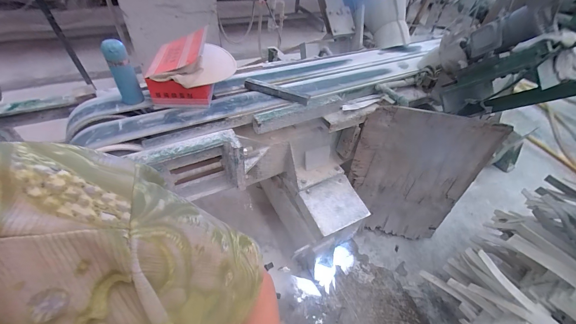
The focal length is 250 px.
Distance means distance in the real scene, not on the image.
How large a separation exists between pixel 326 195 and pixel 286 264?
42.6cm

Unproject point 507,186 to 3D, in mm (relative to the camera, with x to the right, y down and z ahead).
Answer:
(1609, 183, 1834)

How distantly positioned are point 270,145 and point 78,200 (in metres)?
0.912

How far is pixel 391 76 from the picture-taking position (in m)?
1.233

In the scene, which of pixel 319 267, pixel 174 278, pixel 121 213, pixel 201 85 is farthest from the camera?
pixel 319 267

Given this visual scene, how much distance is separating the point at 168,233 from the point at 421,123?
108.8cm

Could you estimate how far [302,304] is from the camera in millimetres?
1169

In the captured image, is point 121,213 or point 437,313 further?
point 437,313

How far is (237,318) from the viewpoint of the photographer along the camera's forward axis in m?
0.247

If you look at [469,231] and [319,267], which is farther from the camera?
[469,231]

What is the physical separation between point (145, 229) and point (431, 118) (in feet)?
3.635

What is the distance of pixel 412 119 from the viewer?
1022 mm

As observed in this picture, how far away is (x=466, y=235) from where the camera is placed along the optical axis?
4.850 ft

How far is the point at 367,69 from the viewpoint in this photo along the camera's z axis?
1312 mm

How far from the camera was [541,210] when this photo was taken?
0.983 metres

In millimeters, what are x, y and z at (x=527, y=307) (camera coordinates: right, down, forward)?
(759, 461, 790)

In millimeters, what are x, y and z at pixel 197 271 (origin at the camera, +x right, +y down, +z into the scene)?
(-63, 77, 175)

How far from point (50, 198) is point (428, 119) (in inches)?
44.61

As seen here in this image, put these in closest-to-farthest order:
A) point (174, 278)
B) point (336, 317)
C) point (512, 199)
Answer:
point (174, 278)
point (336, 317)
point (512, 199)

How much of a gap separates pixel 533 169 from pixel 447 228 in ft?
3.459

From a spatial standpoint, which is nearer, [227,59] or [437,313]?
[227,59]

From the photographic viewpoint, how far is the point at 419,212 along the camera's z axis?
4.349 feet

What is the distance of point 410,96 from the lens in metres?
1.265
